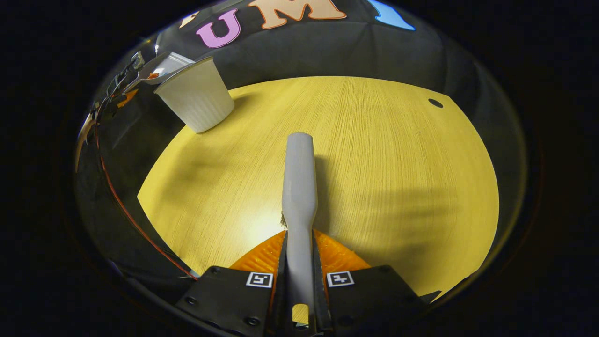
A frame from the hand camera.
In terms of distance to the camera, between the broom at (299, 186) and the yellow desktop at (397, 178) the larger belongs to the yellow desktop.
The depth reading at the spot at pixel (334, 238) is 5.6 inches.
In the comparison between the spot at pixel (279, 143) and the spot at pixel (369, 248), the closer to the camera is the spot at pixel (369, 248).
